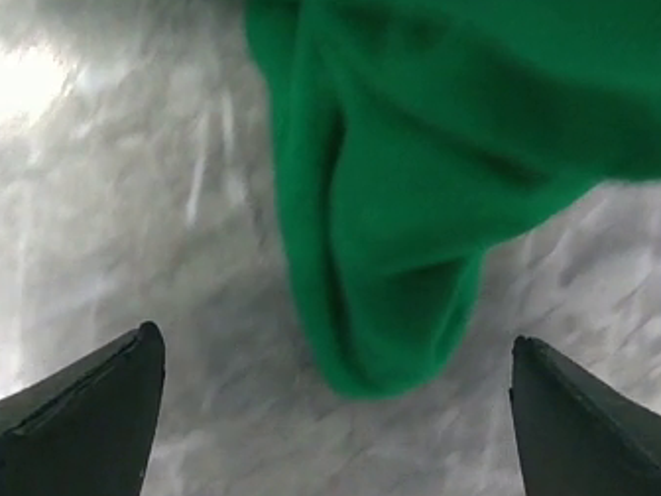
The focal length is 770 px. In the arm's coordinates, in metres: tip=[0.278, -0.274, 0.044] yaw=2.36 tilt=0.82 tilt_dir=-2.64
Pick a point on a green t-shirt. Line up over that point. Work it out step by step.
Green t-shirt: pixel (388, 235)
Spot straight below the gripper: (316, 335)
Gap right in the image ≈ 0.011 m
Gap up in the image ≈ 0.022 m
Image right, in the arm's axes = (cos(yaw), sin(yaw)) = (cos(2.36), sin(2.36)) = (-0.710, 0.704)
Image up, in the arm's axes = (-sin(yaw), cos(yaw)) = (-0.704, -0.710)
Move = gap right × image right + gap up × image up = 0.011 × (-0.710, 0.704) + 0.022 × (-0.704, -0.710) = (-0.023, -0.008) m
Target = tip + move = (0.278, -0.274) + (-0.023, -0.008) = (0.255, -0.282) m
Length of the move = √((-0.023)² + (-0.008)²) = 0.024 m
Lined up to begin with (within 0.02 m)? 0.024 ≥ 0.02, so no
